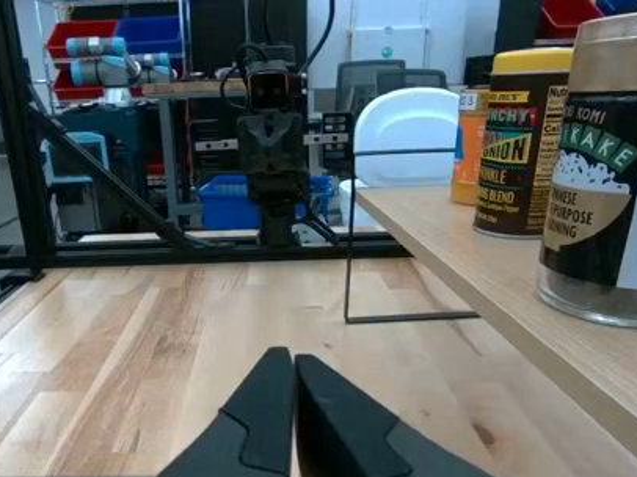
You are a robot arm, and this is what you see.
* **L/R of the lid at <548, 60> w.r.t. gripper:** right
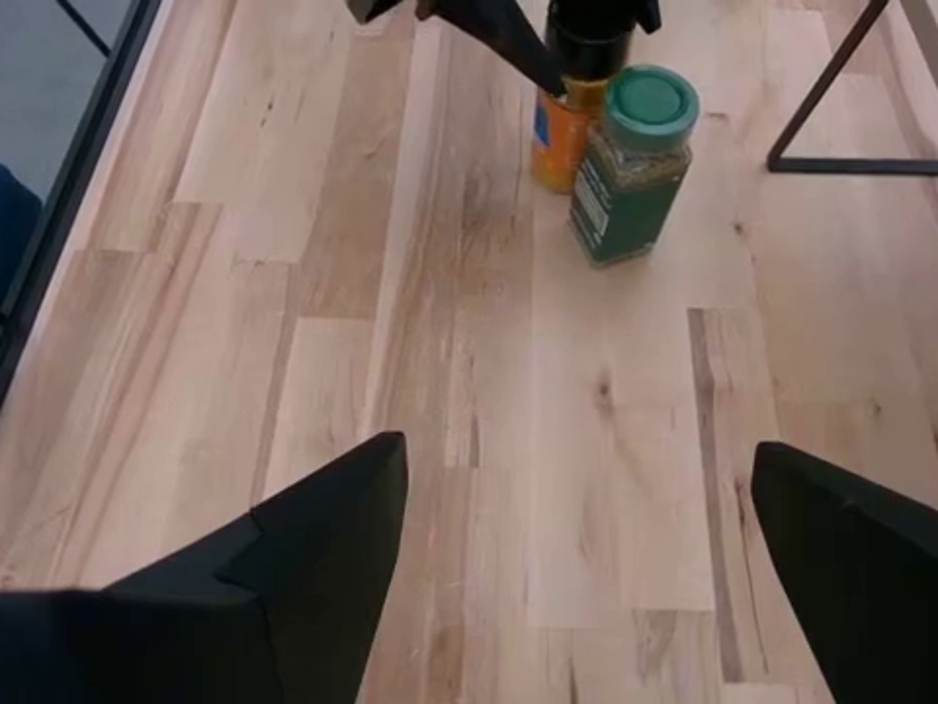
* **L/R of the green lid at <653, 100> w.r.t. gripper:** right
